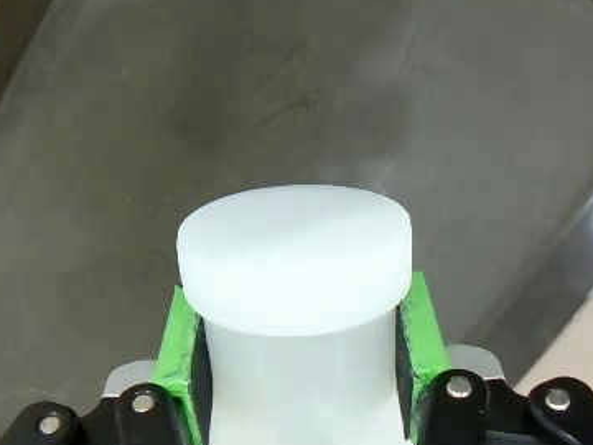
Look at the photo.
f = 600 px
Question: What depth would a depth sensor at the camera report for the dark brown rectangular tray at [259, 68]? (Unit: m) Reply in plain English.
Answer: Relative to the camera, the dark brown rectangular tray at [259, 68] sits at a depth of 0.229 m.

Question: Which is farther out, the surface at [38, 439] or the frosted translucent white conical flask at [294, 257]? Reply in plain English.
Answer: Comparing the surface at [38, 439] with the frosted translucent white conical flask at [294, 257], the object at greater depth is the frosted translucent white conical flask at [294, 257].

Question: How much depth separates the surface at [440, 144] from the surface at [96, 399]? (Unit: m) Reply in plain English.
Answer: With the surface at [440, 144] set to zero depth, the surface at [96, 399] sits at 0.039 m.

